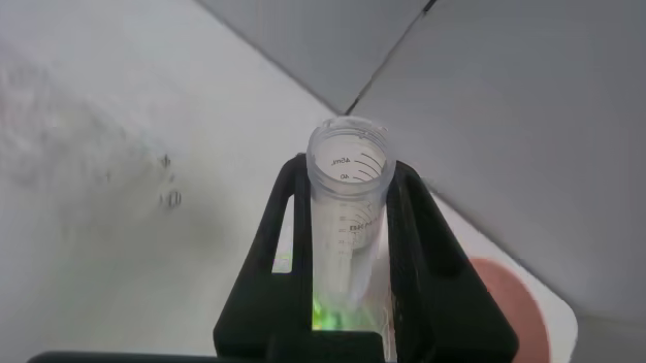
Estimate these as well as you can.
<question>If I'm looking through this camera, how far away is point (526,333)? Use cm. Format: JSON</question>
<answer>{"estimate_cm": 33}</answer>
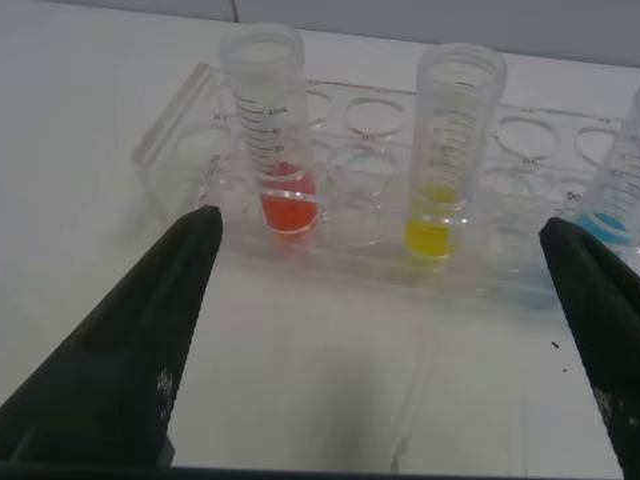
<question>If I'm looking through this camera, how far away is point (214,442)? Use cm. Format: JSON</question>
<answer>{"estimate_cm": 20}</answer>
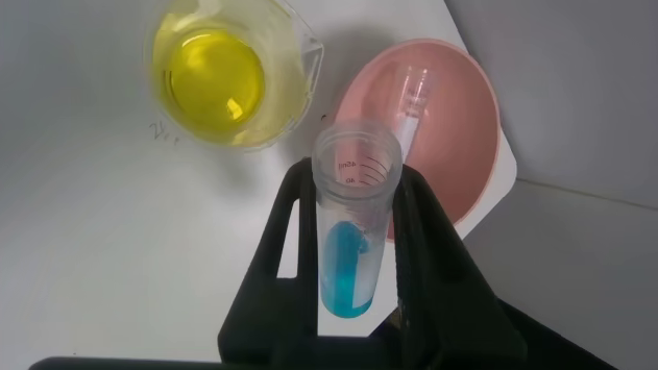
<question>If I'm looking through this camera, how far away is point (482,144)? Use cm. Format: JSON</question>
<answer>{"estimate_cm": 28}</answer>
